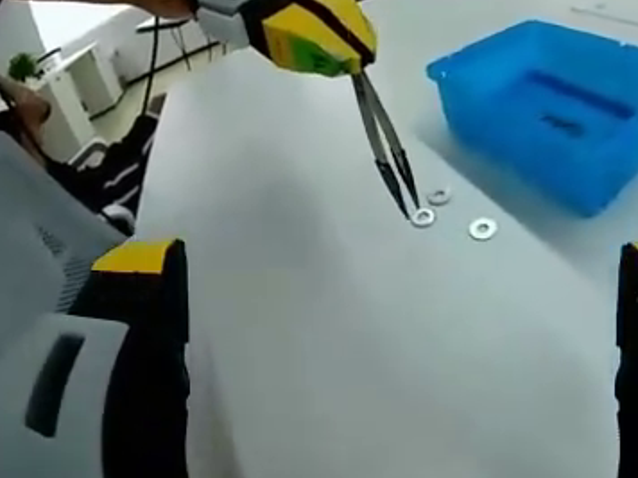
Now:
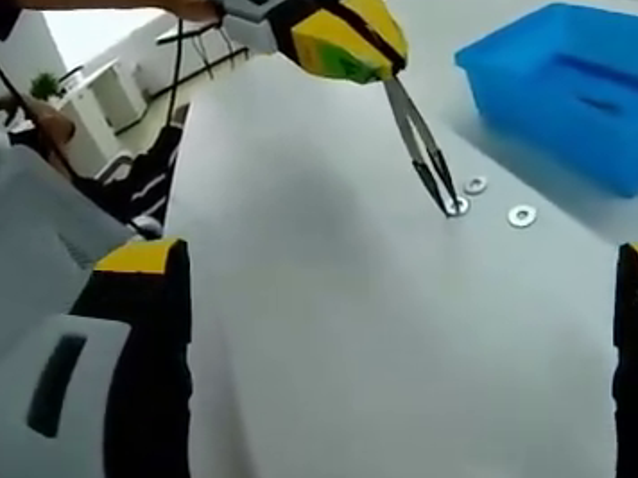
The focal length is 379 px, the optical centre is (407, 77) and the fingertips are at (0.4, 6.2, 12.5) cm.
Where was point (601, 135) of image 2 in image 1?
[566, 154]
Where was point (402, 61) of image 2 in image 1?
[371, 56]
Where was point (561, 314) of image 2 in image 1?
[523, 325]
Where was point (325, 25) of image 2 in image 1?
[296, 19]
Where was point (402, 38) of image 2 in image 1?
[371, 32]
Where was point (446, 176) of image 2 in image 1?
[410, 180]
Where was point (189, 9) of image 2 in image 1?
[162, 6]
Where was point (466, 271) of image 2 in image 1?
[428, 279]
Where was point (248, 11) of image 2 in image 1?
[221, 5]
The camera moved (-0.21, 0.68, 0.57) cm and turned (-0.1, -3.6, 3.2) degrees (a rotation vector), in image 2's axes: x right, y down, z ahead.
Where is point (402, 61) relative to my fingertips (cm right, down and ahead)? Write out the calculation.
In image 1: (371, 56)
Lens distortion: small
Without the rotation = (371, 56) rotated by (0.1, 3.6, -3.2) degrees = (394, 57)
Shift in x = 394 - 402 = -8 px, too small to triangulate
Depth ≈ 16.5 cm
Right of the camera = (x - centre x) · depth / focal length = (402 - 407) · 16.5 / 379 = -0.2 cm
Down from the camera = (y - centre y) · depth / focal length = (61 - 77) · 16.5 / 379 = -0.7 cm
From the fingertips = (right, down, depth) - fingertips = (-0.2, -0.7, 16.5) - (0.4, 6.2, 12.5) = (-0.6, -6.9, 4.0) cm
Would the fingertips close on that exact spot? no
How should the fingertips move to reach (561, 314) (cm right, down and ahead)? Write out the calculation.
In image 1: (523, 325)
Lens distortion: too large to triangulate
Depth ≈ 13.2 cm
Right of the camera ≈ 6.8 cm
Down from the camera ≈ 10.4 cm
From the fingertips = (right, down, depth) - fingertips = (6.8, 10.4, 13.2) - (0.4, 6.2, 12.5) = (6.4, 4.2, 0.7) cm
Would the fingertips close on that exact spot? no
